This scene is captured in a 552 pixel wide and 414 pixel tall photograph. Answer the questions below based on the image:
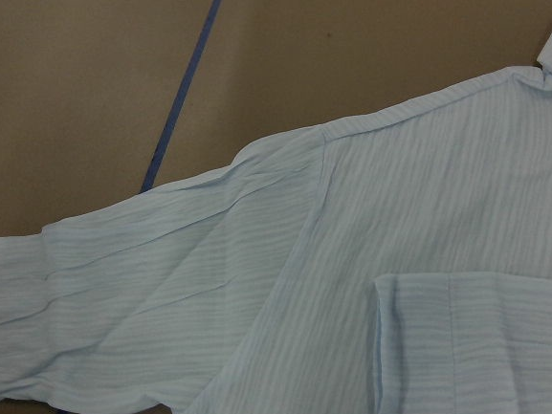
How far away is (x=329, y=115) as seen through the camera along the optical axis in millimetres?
339

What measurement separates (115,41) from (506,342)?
42.7cm

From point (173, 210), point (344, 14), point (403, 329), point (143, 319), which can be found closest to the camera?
point (403, 329)

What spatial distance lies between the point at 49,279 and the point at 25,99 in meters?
0.20

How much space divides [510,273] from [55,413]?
320 mm

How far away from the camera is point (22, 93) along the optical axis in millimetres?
457

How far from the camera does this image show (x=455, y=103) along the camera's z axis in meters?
0.31

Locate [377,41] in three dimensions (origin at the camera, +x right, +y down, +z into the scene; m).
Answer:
(0.081, -0.132, 0.351)

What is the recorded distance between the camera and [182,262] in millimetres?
327

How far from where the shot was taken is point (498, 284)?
10.07 inches

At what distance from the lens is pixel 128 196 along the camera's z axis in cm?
36.6

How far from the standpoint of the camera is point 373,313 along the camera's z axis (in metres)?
0.27

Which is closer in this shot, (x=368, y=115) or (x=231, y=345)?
(x=231, y=345)

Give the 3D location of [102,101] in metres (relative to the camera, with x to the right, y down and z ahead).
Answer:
(-0.161, -0.098, 0.417)

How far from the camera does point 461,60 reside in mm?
323

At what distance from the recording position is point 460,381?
9.52 inches

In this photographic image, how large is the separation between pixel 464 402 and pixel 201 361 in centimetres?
16.2

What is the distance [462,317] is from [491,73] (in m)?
0.17

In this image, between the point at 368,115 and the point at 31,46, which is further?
the point at 31,46

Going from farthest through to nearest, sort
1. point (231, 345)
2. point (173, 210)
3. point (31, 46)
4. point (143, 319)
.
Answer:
point (31, 46) → point (173, 210) → point (143, 319) → point (231, 345)

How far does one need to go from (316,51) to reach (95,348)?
0.29 metres

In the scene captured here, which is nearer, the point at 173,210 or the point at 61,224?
the point at 173,210

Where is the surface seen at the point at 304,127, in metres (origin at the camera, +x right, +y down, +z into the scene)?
(0.022, -0.061, 0.340)
